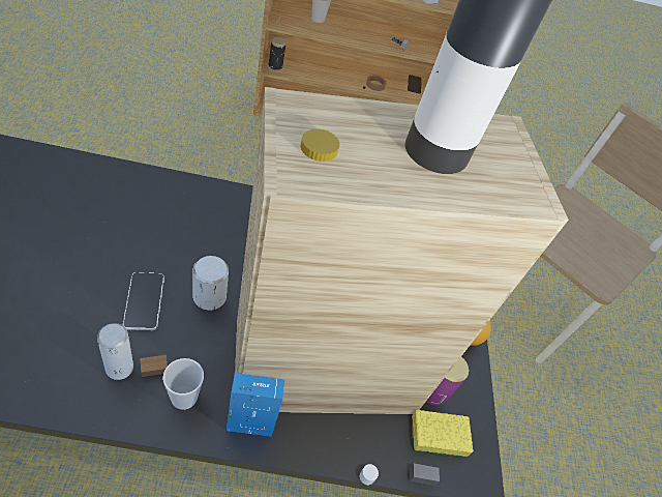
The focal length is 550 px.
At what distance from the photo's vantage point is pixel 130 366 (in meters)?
1.061

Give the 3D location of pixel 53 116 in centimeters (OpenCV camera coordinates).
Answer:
(-132.1, -62.7, 256.2)

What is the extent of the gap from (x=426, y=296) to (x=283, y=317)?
0.213 m

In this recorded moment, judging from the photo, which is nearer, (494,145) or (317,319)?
(494,145)

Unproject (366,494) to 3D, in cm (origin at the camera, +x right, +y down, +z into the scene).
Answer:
(11.4, 78.8, 175.5)

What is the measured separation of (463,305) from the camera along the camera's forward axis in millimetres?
829

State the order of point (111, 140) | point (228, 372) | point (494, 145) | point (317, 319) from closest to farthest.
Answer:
point (494, 145) < point (317, 319) < point (228, 372) < point (111, 140)

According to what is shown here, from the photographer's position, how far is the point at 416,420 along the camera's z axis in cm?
110.6

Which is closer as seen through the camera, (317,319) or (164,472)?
(317,319)

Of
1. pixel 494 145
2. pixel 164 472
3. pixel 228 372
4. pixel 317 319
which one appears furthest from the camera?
pixel 164 472

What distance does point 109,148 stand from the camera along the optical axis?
8.201ft

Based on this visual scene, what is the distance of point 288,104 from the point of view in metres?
0.735

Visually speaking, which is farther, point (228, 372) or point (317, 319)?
point (228, 372)

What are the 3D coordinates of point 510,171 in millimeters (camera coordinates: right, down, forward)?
(239, -102, 735)

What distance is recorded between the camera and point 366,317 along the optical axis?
835mm

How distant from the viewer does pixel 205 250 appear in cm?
131.1

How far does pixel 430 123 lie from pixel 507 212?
0.476 feet

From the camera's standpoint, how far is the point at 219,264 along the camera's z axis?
1.157 meters

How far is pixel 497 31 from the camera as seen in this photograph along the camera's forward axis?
0.557 metres

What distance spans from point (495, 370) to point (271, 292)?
5.309 feet

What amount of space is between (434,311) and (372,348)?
138mm

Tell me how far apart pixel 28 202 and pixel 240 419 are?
0.764 metres

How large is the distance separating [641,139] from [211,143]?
1.821 meters
